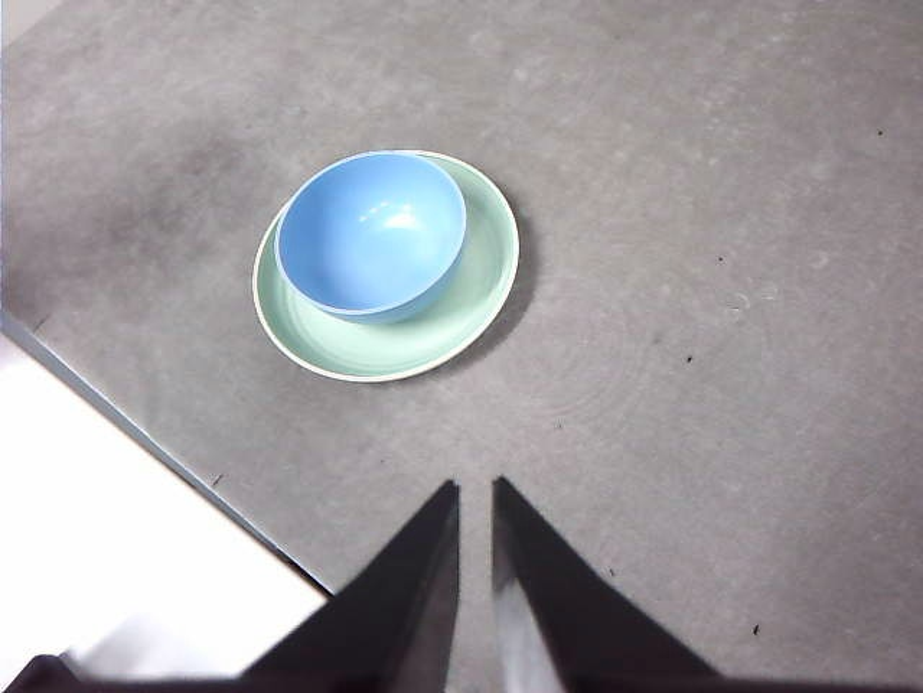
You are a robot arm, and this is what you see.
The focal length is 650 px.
**Question:** For the green plate at (341,350) to reach the blue bowl at (369,237), which vertical direction in the image does it need to move?
**Answer:** Up.

**Question:** Does the blue bowl at (369,237) have a width smaller than 6 cm? Return a boolean.
**Answer:** False

